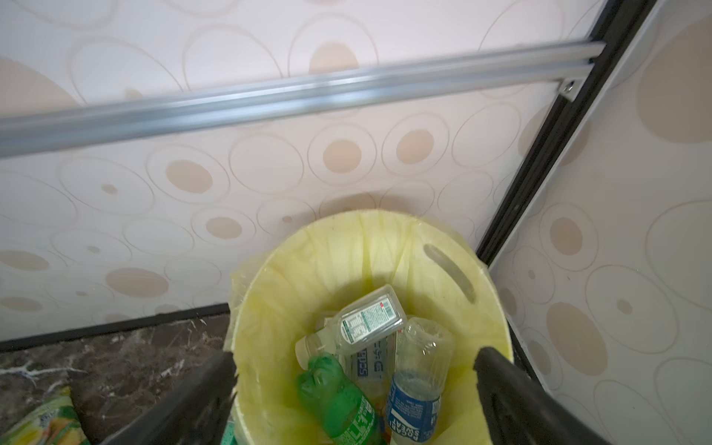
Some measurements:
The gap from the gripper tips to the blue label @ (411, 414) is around twenty-five centimetres.
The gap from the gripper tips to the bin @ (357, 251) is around twenty-eight centimetres.
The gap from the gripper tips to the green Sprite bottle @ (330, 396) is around twenty-five centimetres.
